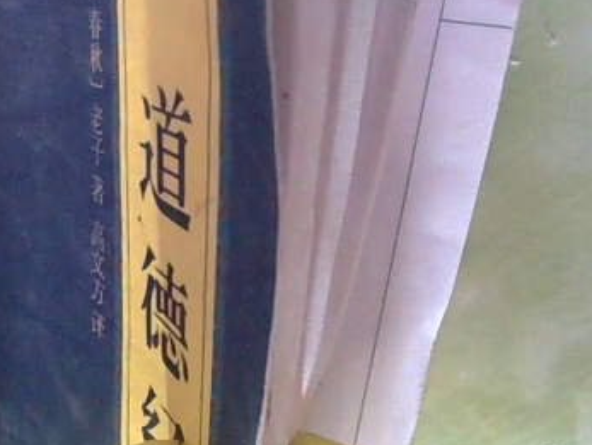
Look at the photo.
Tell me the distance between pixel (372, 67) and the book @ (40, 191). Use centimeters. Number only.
6.7

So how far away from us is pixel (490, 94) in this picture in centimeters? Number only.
11.1

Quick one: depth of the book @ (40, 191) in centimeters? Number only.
12.4

